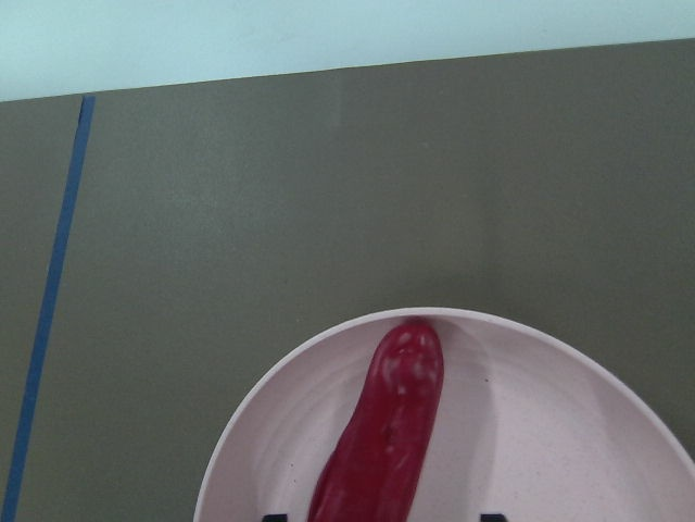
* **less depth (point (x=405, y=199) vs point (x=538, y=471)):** point (x=538, y=471)
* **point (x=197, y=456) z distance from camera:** 10.0 in
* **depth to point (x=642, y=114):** 8.7 in
